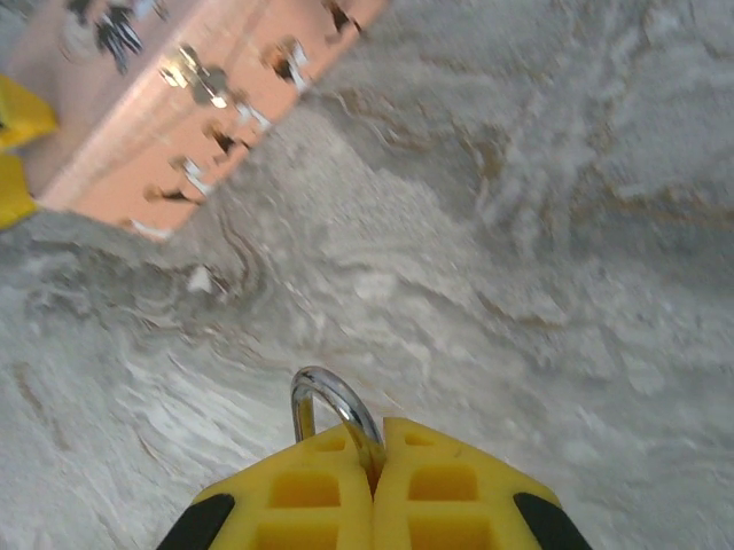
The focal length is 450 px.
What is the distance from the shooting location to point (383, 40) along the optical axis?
274mm

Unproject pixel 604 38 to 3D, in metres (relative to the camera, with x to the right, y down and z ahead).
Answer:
(0.111, -0.111, 0.208)

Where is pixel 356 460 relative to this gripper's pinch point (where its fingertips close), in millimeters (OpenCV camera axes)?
(-3, -5, -20)

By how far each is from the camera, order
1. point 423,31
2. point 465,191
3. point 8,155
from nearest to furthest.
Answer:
point 465,191 → point 423,31 → point 8,155

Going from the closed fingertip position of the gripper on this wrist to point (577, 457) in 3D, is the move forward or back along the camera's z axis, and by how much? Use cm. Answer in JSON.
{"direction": "forward", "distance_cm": 7.9}

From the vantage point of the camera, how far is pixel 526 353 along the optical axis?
0.19m

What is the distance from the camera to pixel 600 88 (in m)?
0.20

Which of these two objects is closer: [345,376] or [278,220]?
[345,376]

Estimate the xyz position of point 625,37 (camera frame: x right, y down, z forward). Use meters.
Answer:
(0.118, -0.109, 0.203)

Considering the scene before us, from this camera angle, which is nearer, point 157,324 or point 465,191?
point 465,191

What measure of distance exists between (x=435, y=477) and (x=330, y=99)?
258mm

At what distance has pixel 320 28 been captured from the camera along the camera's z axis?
10.47 inches

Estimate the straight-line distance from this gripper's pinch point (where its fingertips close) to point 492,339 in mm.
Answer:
119

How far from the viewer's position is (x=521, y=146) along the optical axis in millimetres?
214

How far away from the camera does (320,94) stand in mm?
288

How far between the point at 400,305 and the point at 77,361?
0.28 m

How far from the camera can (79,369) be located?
341mm

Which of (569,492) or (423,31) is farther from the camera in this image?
(423,31)

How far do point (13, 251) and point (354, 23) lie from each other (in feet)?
1.33

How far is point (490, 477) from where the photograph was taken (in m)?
0.07

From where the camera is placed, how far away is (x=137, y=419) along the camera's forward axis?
11.68 inches

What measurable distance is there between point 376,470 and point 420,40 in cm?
25.5

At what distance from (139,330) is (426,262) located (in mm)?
219

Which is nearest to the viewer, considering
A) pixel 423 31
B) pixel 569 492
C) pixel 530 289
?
pixel 569 492

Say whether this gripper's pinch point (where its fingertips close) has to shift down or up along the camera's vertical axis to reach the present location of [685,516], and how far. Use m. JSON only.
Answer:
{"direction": "down", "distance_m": 0.048}

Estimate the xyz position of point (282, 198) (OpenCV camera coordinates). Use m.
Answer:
(-0.054, -0.048, 0.281)
